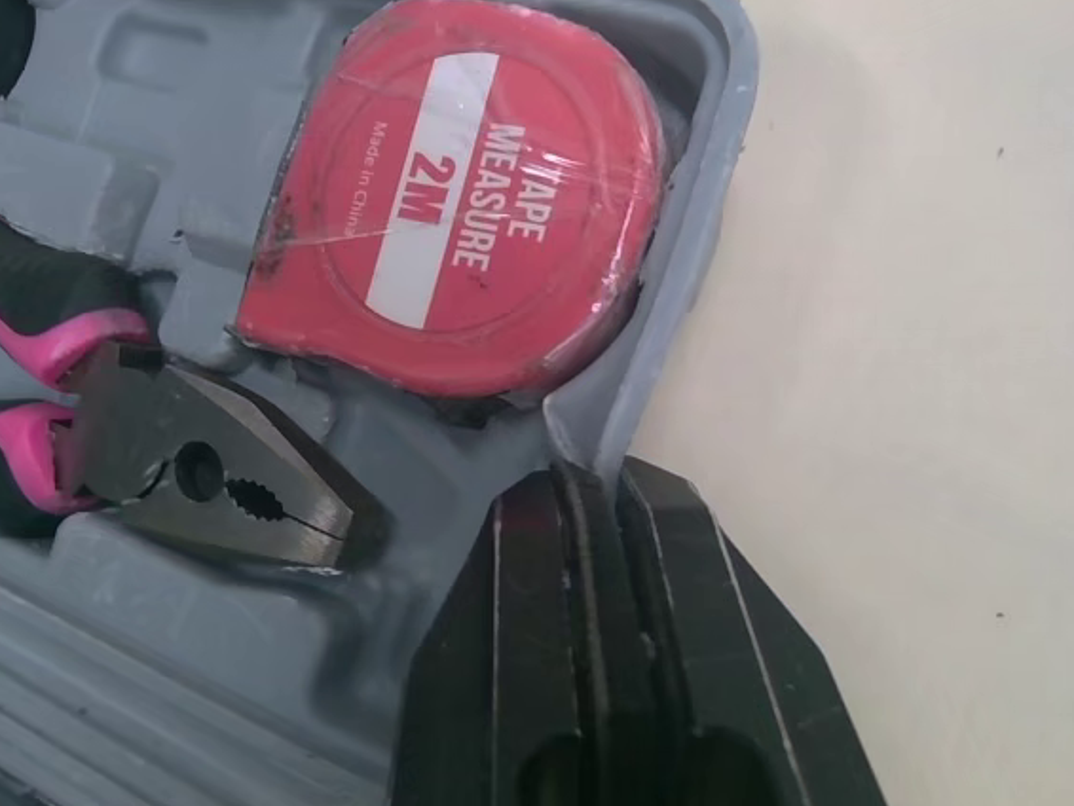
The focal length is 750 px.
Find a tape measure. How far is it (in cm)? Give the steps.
Pixel: (463, 213)
Edges: (410, 389), (522, 7)
Apparent size = √((522 − 410)² + (389 − 7)²) = 398 px
Actual size ≈ 5.3 cm
Distance = focal length × actual size ÷ apparent size = 750 × 5.3 ÷ 398 = 10.0 cm
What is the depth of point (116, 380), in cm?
11.5
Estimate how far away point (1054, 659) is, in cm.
9.2
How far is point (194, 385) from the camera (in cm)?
11.2
